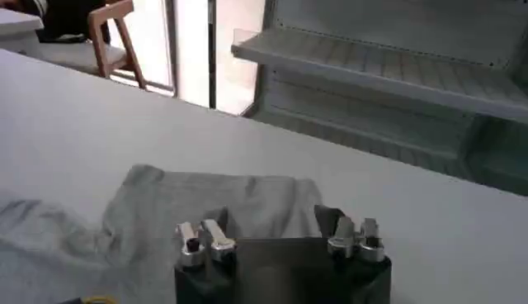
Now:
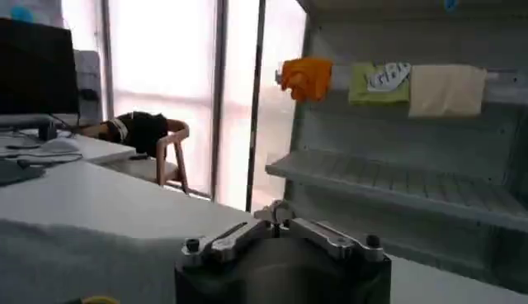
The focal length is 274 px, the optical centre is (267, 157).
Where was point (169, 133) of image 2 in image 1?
[106, 5]
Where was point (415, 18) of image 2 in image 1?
out of view
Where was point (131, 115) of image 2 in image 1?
out of view
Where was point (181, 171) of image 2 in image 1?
[131, 58]
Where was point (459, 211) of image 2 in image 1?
[458, 100]
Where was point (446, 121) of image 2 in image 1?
out of view
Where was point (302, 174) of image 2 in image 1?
[278, 57]
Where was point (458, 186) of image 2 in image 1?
[456, 72]
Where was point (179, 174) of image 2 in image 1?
[129, 63]
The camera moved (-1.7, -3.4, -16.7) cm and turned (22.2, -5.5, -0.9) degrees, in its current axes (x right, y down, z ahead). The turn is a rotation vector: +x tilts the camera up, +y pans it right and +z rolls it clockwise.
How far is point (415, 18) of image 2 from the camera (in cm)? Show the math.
In image 1: out of view, so can't triangulate
Estimated depth ≈ 114.5 cm
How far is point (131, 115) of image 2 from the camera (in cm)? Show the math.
In image 1: out of view, so can't triangulate
Estimated depth ≈ 191.6 cm
